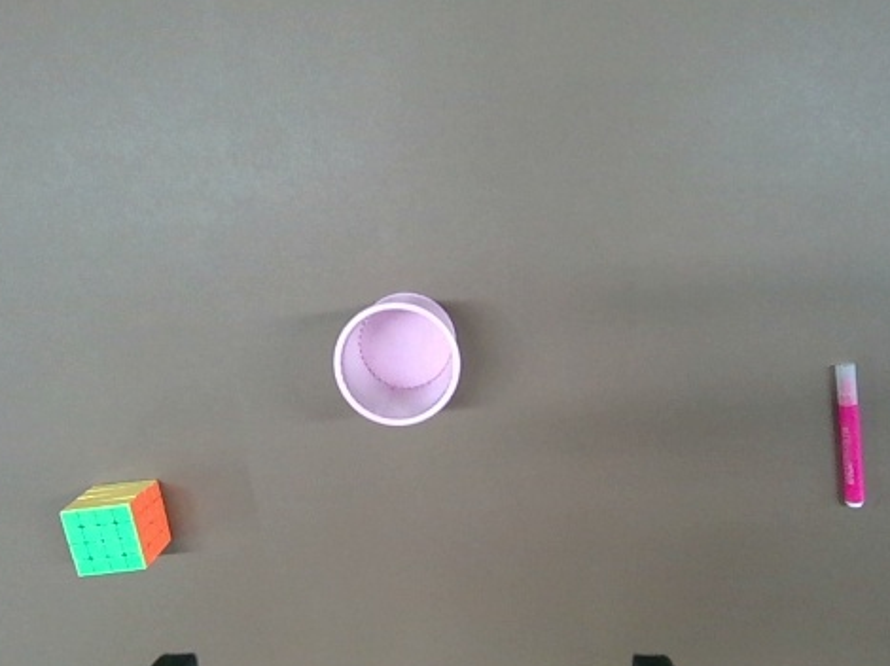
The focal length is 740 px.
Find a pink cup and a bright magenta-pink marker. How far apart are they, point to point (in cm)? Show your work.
Pink cup: at (394, 352), depth ≈ 60.0 cm
Bright magenta-pink marker: at (845, 371), depth ≈ 61.3 cm
Offset across the image ≈ 37.7 cm
Depth offset = 61.3 - 60.0 = 1.3 cm
Distance = √(offset across the image² + depth offset²) = √(37.7² + 1.3²) = 37.7 cm
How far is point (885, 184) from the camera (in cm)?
57.4
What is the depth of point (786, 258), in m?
0.591
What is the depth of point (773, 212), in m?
0.581
